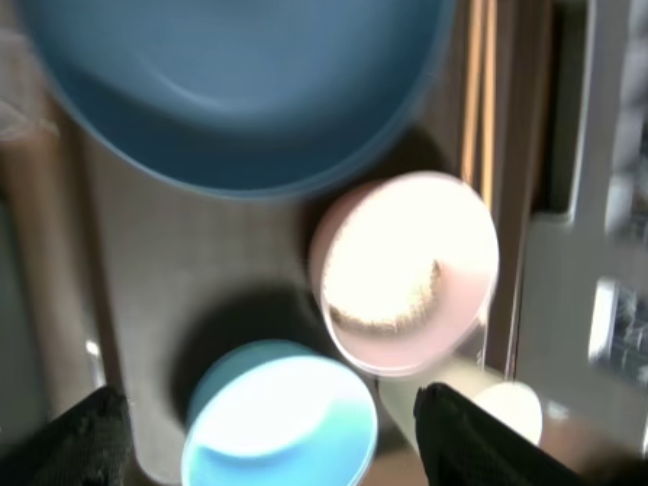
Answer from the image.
Want to know: the blue plate at (247, 81) or the light blue bowl at (283, 417), nearer the gripper tips? The blue plate
